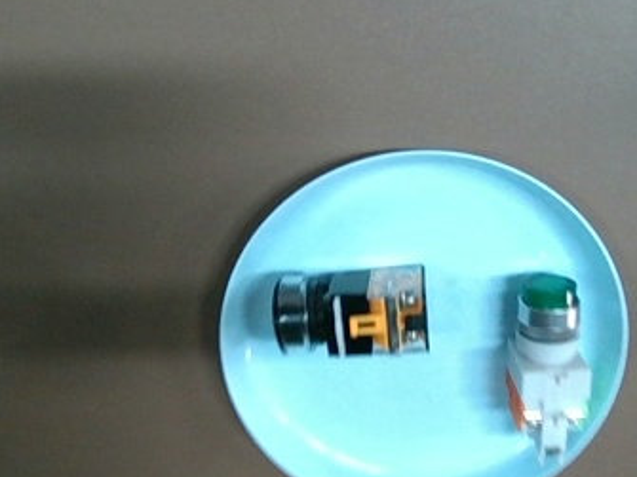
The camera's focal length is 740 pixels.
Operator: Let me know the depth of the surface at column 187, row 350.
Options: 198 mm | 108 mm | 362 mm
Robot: 362 mm
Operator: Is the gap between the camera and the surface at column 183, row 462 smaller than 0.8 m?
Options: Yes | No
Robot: Yes
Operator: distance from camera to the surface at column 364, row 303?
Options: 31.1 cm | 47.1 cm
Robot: 31.1 cm
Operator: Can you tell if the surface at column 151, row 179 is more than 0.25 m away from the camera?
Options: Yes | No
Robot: Yes
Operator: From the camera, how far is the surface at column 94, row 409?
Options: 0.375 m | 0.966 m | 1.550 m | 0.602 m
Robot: 0.375 m
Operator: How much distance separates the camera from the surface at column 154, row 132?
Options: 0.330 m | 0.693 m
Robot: 0.330 m
